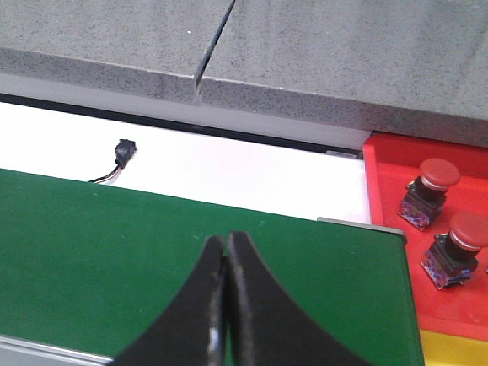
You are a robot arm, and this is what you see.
If the robot picked up the red tray at (x=458, y=310), it would carry it to the small black plug at (x=126, y=148) by moving it to the left in the frame.
The small black plug at (x=126, y=148), as compared with the red button at (x=440, y=172), is found further to the left in the image.
Vertical direction in the photo, the small black plug at (x=126, y=148) to the red tray at (x=458, y=310): down.
